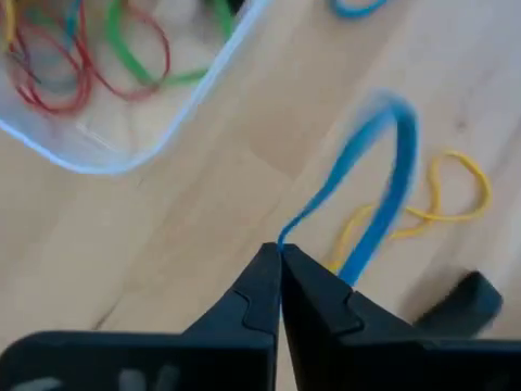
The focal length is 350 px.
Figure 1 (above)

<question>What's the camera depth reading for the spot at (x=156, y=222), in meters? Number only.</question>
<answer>0.182</answer>
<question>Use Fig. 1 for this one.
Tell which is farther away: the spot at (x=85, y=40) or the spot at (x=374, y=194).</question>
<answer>spot at (x=374, y=194)</answer>
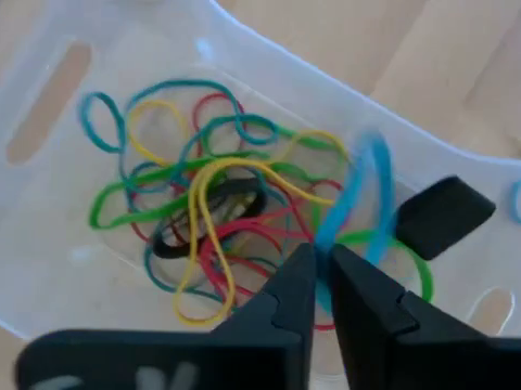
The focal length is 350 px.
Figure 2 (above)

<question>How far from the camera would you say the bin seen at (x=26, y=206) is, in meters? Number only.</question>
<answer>0.204</answer>
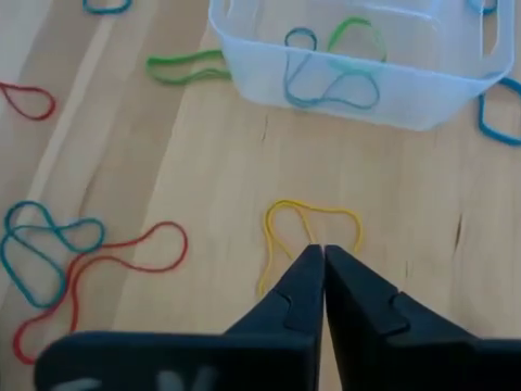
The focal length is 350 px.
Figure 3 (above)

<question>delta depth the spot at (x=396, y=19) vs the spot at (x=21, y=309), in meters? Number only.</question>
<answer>0.065</answer>
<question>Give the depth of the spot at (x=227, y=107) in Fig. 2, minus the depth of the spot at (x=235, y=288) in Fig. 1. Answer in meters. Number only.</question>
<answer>0.123</answer>
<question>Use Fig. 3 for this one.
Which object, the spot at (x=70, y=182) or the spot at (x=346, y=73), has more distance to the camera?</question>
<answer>spot at (x=70, y=182)</answer>
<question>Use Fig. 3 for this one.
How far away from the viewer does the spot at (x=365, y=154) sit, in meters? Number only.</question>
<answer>0.281</answer>
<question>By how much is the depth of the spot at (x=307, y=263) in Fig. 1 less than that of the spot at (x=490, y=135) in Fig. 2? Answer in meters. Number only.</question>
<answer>0.098</answer>
